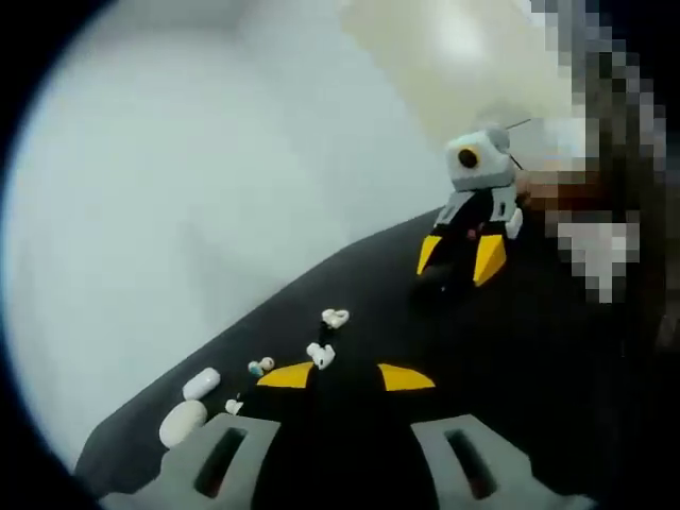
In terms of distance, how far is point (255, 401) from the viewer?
70 mm

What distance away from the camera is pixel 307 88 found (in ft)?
2.318

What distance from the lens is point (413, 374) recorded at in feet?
0.303

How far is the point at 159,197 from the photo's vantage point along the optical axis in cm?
47.1

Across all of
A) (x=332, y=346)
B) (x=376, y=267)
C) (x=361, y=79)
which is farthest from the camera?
(x=361, y=79)

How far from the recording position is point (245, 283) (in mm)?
634

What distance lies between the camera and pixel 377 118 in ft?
2.110

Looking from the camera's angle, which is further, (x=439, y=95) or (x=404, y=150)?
(x=404, y=150)

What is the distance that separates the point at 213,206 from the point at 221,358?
49.2cm

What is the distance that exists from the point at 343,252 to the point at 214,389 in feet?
2.104

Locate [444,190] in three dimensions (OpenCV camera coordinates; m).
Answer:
(0.311, -0.224, 0.644)

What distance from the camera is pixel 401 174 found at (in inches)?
27.63

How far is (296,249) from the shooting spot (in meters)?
0.796

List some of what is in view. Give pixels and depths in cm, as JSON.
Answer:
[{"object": "black table", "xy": [425, 328], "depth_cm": 15.1}]

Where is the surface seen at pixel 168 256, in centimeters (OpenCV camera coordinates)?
(-48.9, -1.2, 47.3)

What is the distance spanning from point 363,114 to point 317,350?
0.762m

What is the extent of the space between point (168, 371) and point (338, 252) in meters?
0.721
